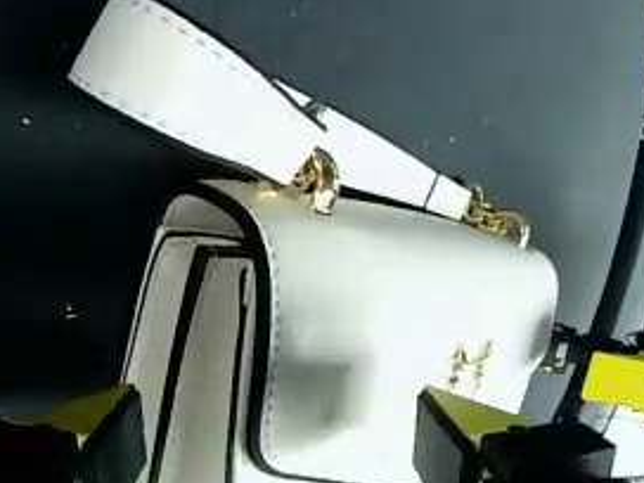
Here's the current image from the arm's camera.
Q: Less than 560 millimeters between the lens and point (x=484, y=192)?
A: yes
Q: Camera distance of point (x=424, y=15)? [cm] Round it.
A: Estimated at 18 centimeters.
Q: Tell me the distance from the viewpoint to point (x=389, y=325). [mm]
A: Its depth is about 135 millimeters.
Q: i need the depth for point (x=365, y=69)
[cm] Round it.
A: I'd say 17 centimeters.
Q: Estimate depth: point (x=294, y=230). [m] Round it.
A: Depth: 0.11 meters.
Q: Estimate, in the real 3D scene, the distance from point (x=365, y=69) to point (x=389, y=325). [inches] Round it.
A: I'd say 4 inches.
